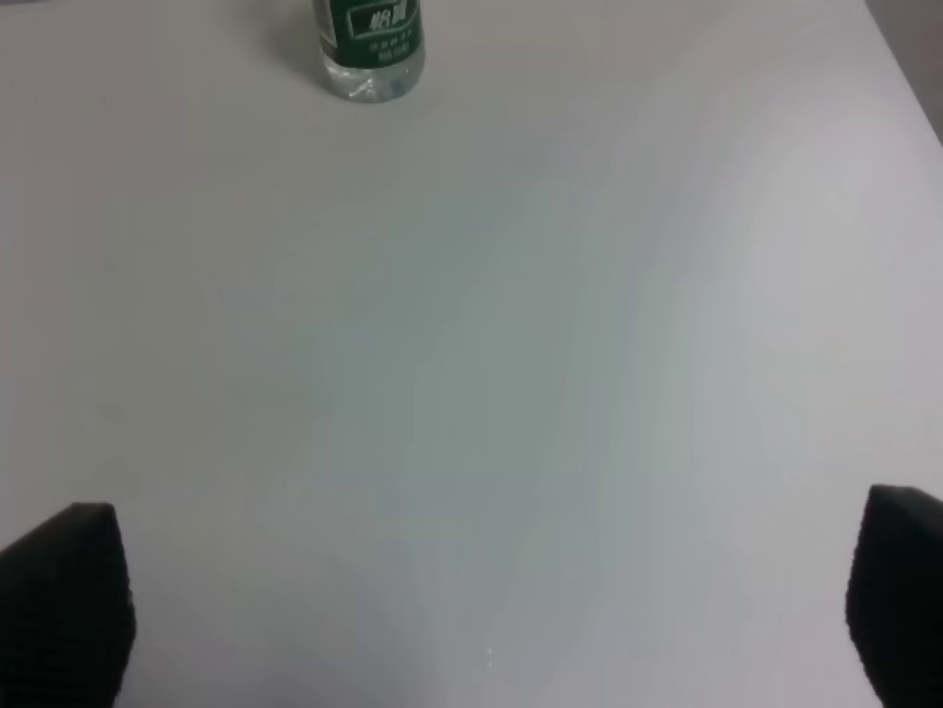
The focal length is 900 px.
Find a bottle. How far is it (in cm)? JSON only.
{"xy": [372, 40], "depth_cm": 45.0}
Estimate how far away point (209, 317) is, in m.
0.40
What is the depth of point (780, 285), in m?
0.42
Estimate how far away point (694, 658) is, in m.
0.32
